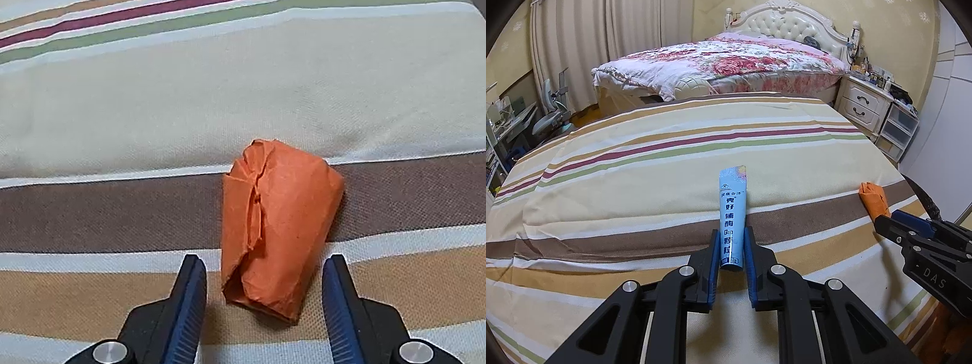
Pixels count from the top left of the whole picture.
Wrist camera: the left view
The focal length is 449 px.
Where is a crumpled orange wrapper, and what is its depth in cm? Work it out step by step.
Position in the image: (275, 224)
Edge pixels: (222, 210), (324, 247)
Size in pixels = sqrt((324 - 222)**2 + (247 - 210)**2) = 109 px
Actual size ~ 3.3 cm
Depth = focal length * actual size / size in pixels = 449 * 3.3 / 109 = 13.6 cm
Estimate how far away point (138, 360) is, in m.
0.078
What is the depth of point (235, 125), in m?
0.170
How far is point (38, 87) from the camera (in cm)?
20.6
